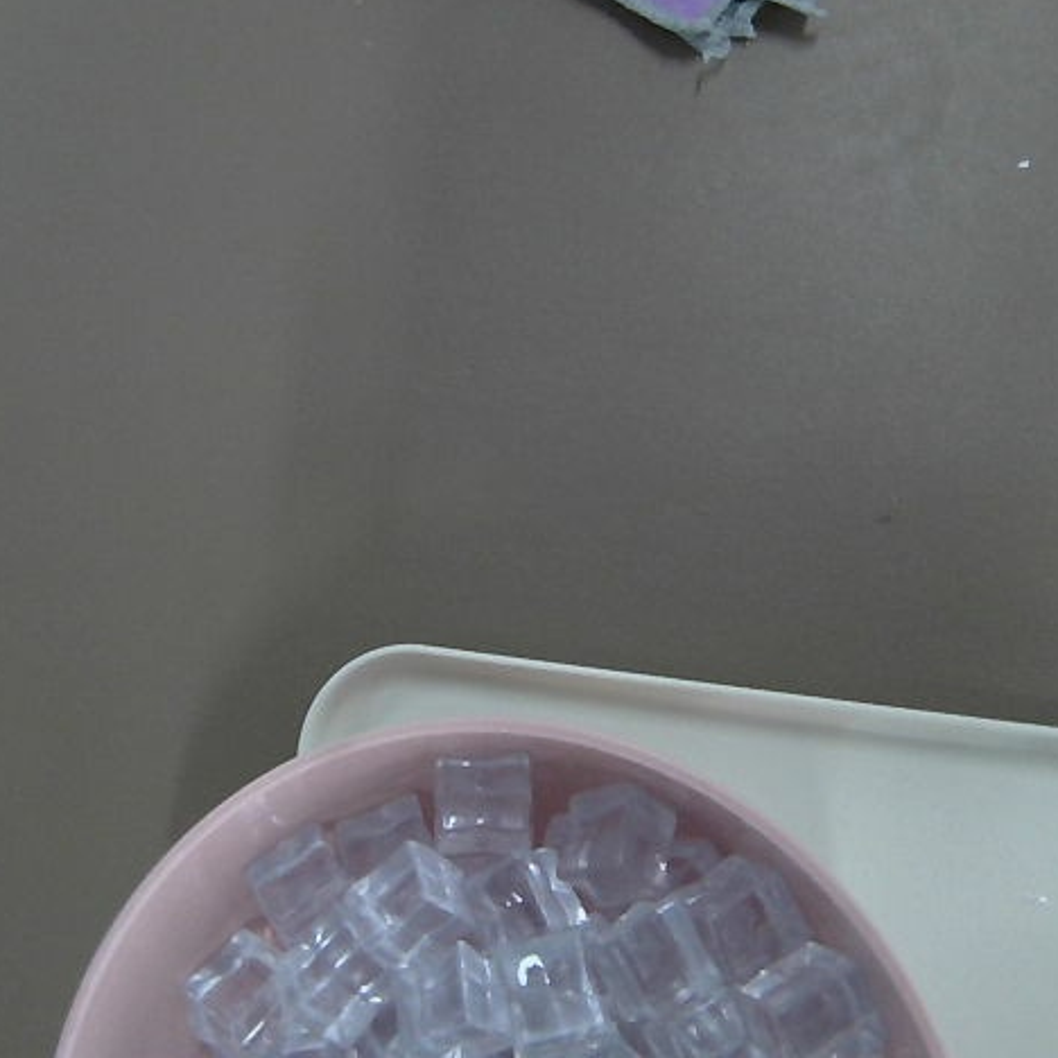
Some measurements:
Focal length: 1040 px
1. Hey, how wide's the ice @ (299, 878) in millimeters? Roughly is fine. Leave out the unit.
23
2. distance camera the ice @ (299, 878)
In millimeters, please. Roughly is fine. Leave out the unit.
274
